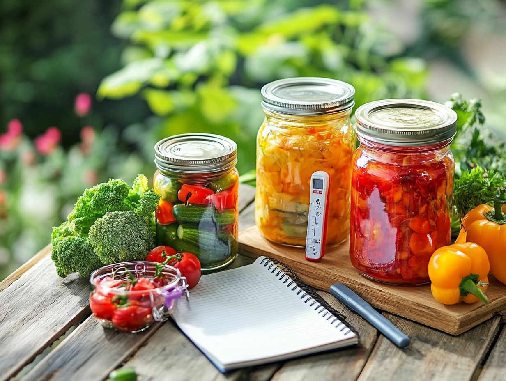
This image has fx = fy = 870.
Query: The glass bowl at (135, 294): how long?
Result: 8.5 cm
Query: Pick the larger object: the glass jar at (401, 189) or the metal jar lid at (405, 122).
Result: the glass jar
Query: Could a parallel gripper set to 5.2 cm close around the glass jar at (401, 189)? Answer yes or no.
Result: no
